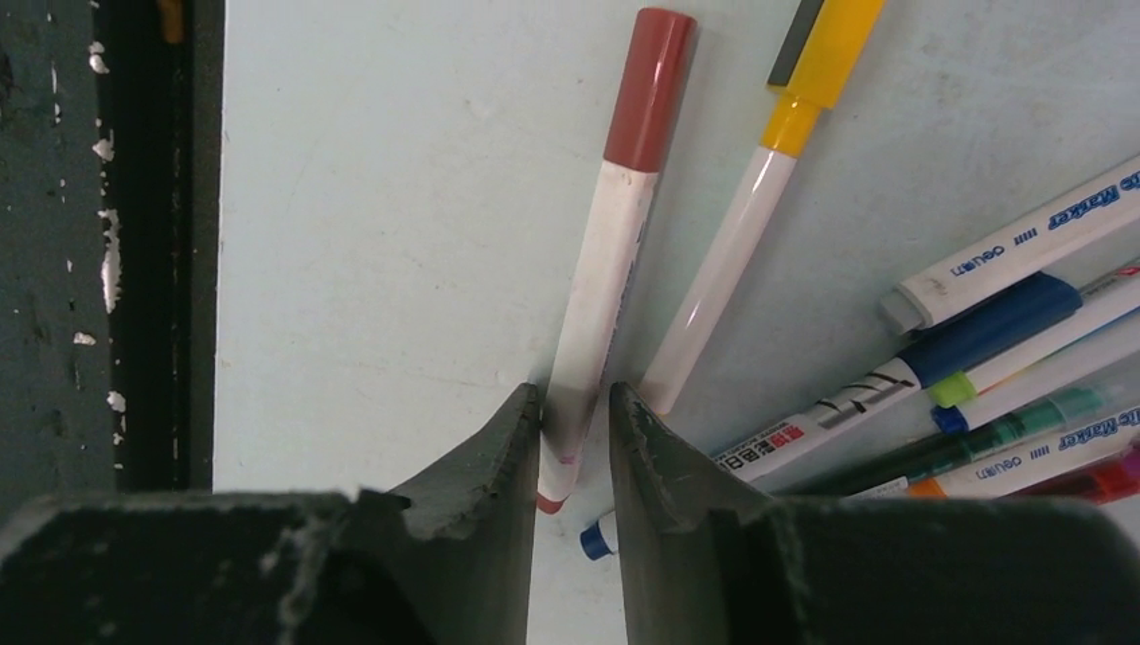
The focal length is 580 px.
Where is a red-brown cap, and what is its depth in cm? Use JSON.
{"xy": [651, 94], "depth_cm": 11.6}
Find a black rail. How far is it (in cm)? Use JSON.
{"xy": [148, 242], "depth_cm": 13.0}
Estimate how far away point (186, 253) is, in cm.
13.3
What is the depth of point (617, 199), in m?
0.125
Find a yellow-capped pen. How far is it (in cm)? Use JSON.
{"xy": [733, 255], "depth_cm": 13.5}
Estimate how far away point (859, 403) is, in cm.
14.8
